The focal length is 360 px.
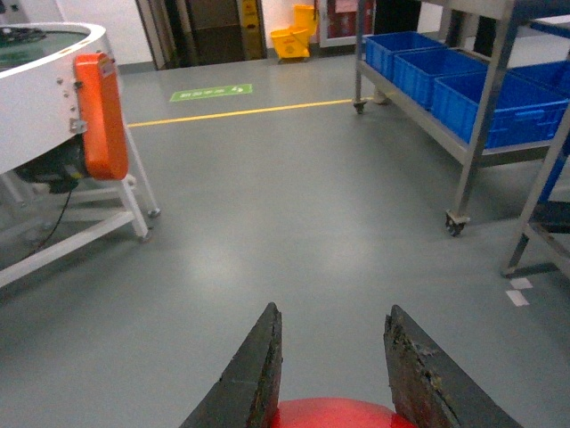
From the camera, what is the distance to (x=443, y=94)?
1.52m

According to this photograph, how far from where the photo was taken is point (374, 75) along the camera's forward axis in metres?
2.19

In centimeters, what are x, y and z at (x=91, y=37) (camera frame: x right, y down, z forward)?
(-80.1, -75.6, 143.1)

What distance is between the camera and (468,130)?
54.86 inches

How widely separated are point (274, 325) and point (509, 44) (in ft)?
4.34

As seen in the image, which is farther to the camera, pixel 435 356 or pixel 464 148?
pixel 464 148

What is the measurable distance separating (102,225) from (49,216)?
331 millimetres

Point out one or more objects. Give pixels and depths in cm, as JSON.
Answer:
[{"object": "red block", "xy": [331, 414], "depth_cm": 8.6}]

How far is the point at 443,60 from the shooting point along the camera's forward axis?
2.01 meters

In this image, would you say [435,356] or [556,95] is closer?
[435,356]

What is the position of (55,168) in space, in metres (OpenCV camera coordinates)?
(-0.843, -0.198, 1.279)

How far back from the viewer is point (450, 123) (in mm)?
1516

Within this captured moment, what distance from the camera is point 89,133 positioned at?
4.055ft

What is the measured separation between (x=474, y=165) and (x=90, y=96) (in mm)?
1397

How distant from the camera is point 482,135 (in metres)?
1.26

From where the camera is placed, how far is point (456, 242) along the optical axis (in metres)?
1.51

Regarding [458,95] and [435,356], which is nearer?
[435,356]
